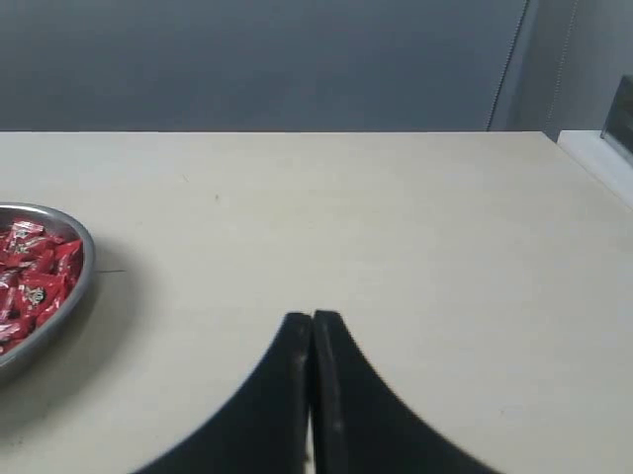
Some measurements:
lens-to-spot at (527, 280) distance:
41.7 cm
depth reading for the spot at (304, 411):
7.7 cm
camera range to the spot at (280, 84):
90.2 cm
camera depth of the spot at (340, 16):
85.6 cm
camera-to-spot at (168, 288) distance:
40.0 cm
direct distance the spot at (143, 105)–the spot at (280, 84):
25.0 cm
